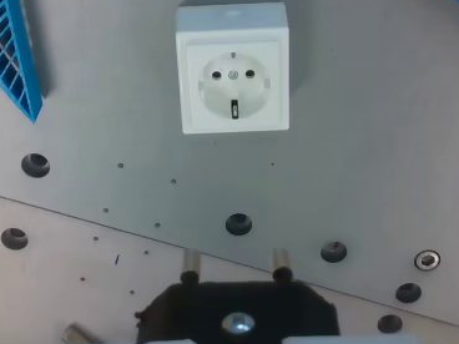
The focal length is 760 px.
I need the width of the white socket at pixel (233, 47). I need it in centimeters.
That'd be about 5.9 centimeters.
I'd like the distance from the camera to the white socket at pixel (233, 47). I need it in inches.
The depth is 15.9 inches.
